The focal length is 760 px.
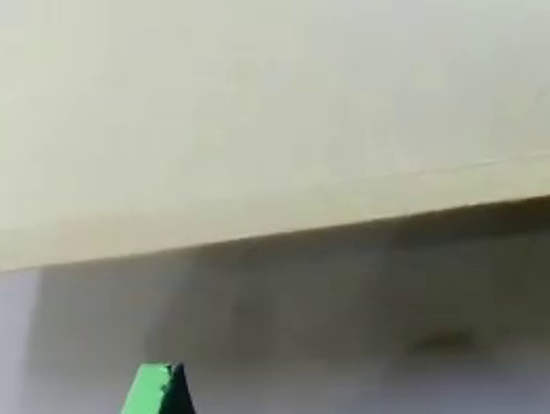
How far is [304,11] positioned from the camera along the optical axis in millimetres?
158

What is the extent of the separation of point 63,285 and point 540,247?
5.32 inches

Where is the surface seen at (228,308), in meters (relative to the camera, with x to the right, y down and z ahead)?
(-0.012, 0.027, 0.199)

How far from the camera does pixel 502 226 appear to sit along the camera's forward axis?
18.6cm

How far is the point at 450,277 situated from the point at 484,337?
0.018 metres

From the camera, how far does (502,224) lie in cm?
18.6

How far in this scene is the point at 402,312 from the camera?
18.3cm

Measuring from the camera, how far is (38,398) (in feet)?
0.660

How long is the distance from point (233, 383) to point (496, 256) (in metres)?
0.073

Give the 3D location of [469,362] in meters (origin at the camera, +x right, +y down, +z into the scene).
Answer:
(0.045, 0.037, 0.170)

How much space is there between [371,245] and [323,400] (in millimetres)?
43

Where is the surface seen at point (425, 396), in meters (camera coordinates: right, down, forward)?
(0.034, 0.044, 0.169)

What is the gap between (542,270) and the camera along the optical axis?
0.580ft

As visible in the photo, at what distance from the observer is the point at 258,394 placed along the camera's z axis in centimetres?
18.3

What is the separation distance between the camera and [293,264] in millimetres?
200

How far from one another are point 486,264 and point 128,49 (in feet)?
0.330

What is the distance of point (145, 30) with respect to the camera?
171 mm
